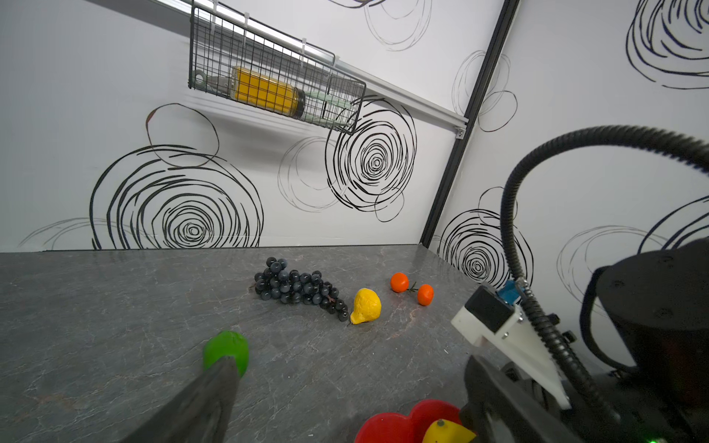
Guess how far the yellow lemon located at <367, 303> is from the lens.
44.1 cm
Guess how far the green lime located at <230, 343> is from the lens.
29.6 cm
How wide is the yellow lemon located at <367, 303> where the fingers would close on it?
4.9 cm
